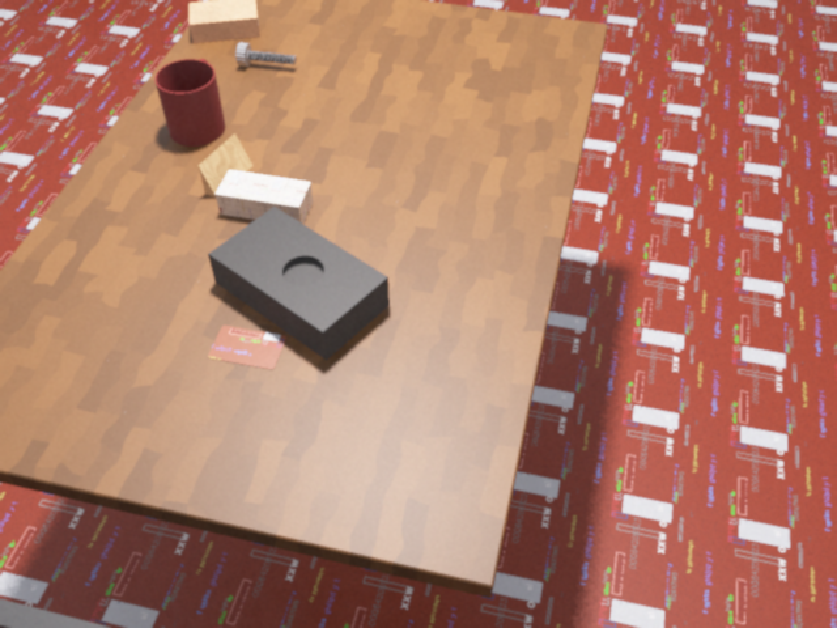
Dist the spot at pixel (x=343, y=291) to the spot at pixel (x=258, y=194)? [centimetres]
23.7 cm

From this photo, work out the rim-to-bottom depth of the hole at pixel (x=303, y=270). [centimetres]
1.2 cm

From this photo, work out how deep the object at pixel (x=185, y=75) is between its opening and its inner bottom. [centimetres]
9.6 cm

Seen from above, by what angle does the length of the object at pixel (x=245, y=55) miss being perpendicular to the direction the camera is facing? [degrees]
11 deg

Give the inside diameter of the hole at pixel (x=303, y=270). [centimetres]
5.3 cm

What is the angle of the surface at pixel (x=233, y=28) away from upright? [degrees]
0 deg

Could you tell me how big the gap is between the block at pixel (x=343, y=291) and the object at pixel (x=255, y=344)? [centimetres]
0.5 cm

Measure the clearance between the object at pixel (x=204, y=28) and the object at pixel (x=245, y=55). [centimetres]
6.0 cm

